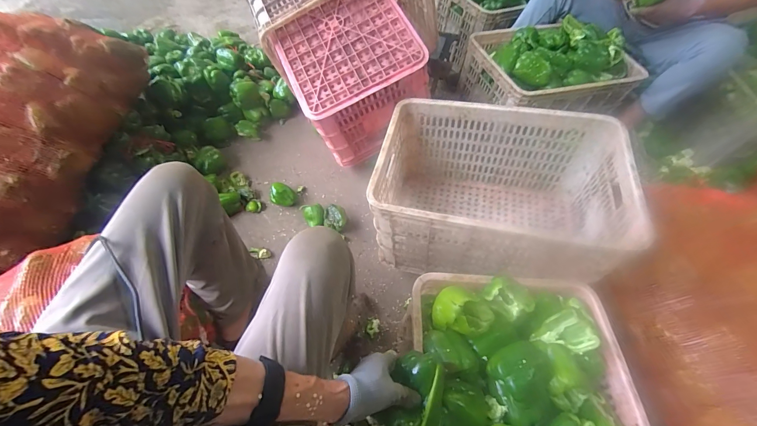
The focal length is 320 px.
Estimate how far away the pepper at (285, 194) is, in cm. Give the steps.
Opposite edges: (269, 195), (297, 195)
Actual size ≈ 8.8 cm
Apparent size = 297 − 269 = 28 px
Depth = focal length × actual size / apparent size = 320 × 8.8 / 28 = 100.6 cm
